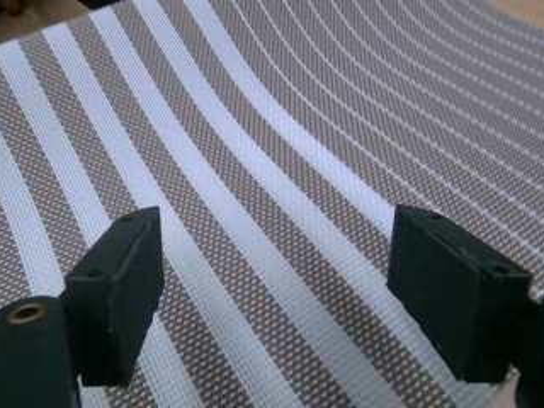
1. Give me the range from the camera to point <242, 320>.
It's about 11.6 cm away.
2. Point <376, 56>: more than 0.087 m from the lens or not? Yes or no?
Yes.
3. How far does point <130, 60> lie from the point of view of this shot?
I'd estimate 17.0 cm.
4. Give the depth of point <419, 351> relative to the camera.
Maybe 11.2 cm.
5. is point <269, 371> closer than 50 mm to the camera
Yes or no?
No.
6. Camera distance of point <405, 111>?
I'd say 17.3 cm.
